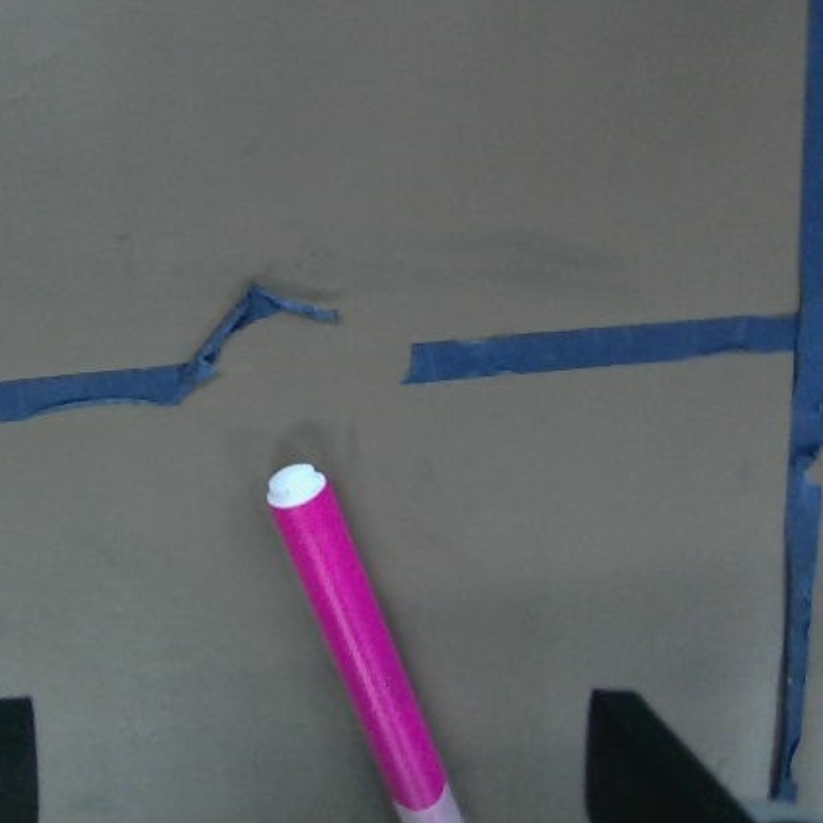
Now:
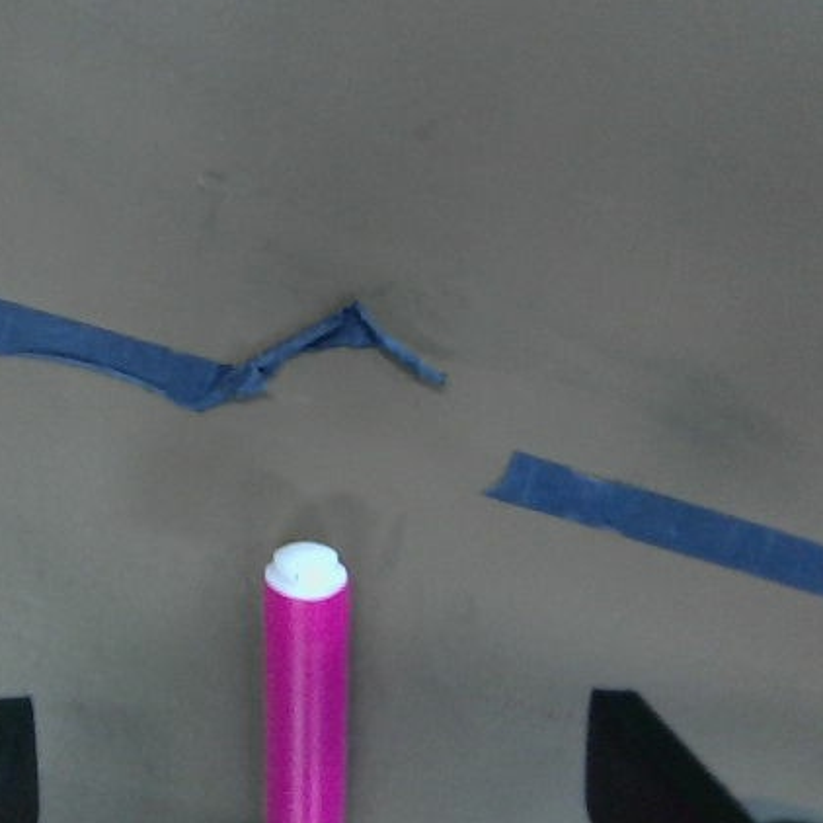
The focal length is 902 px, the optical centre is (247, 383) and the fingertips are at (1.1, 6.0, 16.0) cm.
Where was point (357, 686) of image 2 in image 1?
[370, 556]
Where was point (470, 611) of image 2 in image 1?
[429, 470]
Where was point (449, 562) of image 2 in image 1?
[398, 441]
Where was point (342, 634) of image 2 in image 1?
[338, 520]
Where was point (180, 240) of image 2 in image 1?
[115, 291]
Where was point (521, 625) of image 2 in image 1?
[471, 466]
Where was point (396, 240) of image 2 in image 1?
[264, 231]
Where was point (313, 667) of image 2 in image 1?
[325, 551]
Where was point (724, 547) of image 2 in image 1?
[595, 352]
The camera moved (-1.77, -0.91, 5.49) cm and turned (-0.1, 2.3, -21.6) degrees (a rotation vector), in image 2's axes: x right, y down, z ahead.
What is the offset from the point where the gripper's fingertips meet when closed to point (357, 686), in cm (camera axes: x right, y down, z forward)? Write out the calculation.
In image 1: (370, 556)
Lens distortion: small
Without the rotation = (370, 556) rotated by (0.1, -2.3, 21.6) degrees = (262, 580)
Parallax in y = 580 − 686 = -106 px
Pixels from centre = 580 − 383 = 197 px
Depth = (focal length × move down − pixels from centre × move ahead) ÷ parallax = (902 × (-0.91) − 197 × 5.49) ÷ (-106) = (-820.82 − 1081.53) ÷ (-106) = -1902.35 ÷ (-106) = 17.9 cm
Right of the camera = (x − centre x) × depth ÷ focal length = (357 − 247) × 17.9 ÷ 902 = 2.2 cm
Down from the camera = (y − centre y) × depth ÷ focal length = (686 − 383) × 17.9 ÷ 902 = 6.0 cm
From the fingertips = (right, down, depth) − fingertips = (2.2, 6.0, 17.9) − (1.1, 6.0, 16.0) = (1.1, 0.0, 1.9) cm
Between the fingers? no
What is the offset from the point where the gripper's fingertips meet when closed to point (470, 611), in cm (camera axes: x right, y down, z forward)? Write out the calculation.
In image 1: (429, 470)
Lens distortion: small
Without the rotation = (429, 470) rotated by (0.1, -2.3, 21.6) degrees = (348, 522)
Parallax in x = 348 − 470 = -122 px
Pixels from centre = 348 − 247 = 101 px
Depth = (focal length × move right − pixels from centre × move ahead) ÷ parallax = (902 × (-1.77) − 101 × 5.49) ÷ (-122) = (-1596.54 − 554.49) ÷ (-122) = -2151.03 ÷ (-122) = 17.6 cm
Right of the camera = (x − centre x) × depth ÷ focal length = (470 − 247) × 17.6 ÷ 902 = 4.4 cm
Down from the camera = (y − centre y) × depth ÷ focal length = (611 − 383) × 17.6 ÷ 902 = 4.4 cm
From the fingertips = (right, down, depth) − fingertips = (4.4, 4.4, 17.6) − (1.1, 6.0, 16.0) = (3.3, -1.6, 1.6) cm
Between the fingers? no
